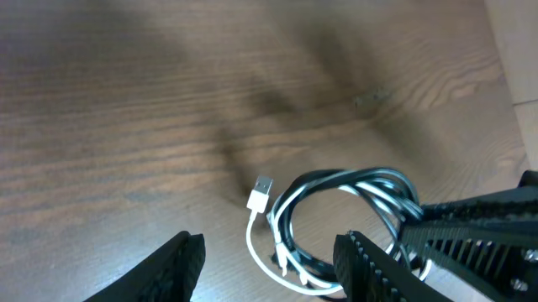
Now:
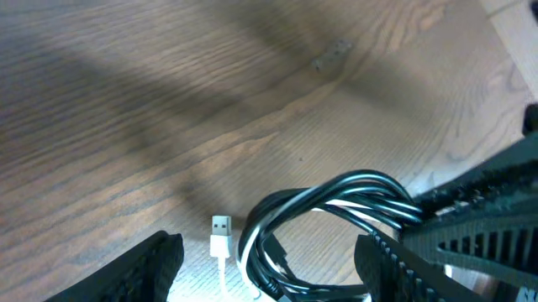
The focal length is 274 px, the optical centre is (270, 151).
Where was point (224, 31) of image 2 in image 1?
[291, 51]
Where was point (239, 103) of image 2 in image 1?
[286, 113]
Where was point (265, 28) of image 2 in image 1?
[323, 58]
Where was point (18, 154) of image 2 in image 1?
[113, 99]
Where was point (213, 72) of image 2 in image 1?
[273, 81]
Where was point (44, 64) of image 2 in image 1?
[152, 36]
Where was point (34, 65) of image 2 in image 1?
[144, 35]
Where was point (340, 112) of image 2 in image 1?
[364, 147]
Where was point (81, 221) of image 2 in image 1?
[142, 167]
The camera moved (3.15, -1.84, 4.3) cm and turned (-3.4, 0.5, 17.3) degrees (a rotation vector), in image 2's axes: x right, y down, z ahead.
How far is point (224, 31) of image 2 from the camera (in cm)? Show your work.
In image 1: (291, 51)
Lens distortion: small
Without the rotation = (291, 51) rotated by (3.4, -0.5, -17.3) degrees = (255, 31)
Parallax in x = 255 - 224 = 31 px
Pixels from centre = 255 - 270 = -15 px
Depth = (focal length * move right - pixels from centre * move ahead) / parallax = (274 * 3.15 - (-15) * 4.3) / 31 = (863.1 - (-64.5)) / 31 = 927.6 / 31 = 29.9 cm
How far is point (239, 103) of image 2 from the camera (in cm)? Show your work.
In image 1: (286, 113)
Lens distortion: small
Without the rotation = (286, 113) rotated by (3.4, -0.5, -17.3) degrees = (269, 94)
Parallax in x = 269 - 239 = 30 px
Pixels from centre = 269 - 270 = -1 px
Depth = (focal length * move right - pixels from centre * move ahead) / parallax = (274 * 3.15 - (-1) * 4.3) / 30 = (863.1 - (-4.3)) / 30 = 867.4 / 30 = 28.9 cm
